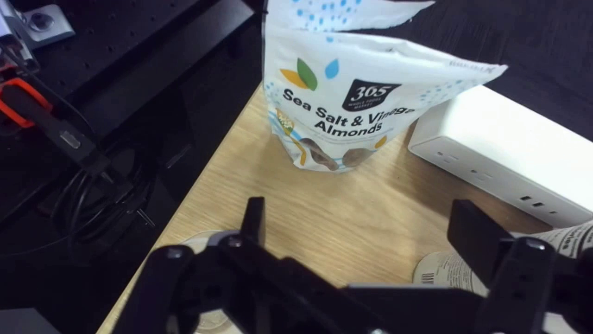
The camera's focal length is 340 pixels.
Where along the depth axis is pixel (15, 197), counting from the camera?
253 millimetres
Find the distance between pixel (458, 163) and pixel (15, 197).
386 millimetres
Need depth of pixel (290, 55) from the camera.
216 millimetres
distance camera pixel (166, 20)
324 millimetres
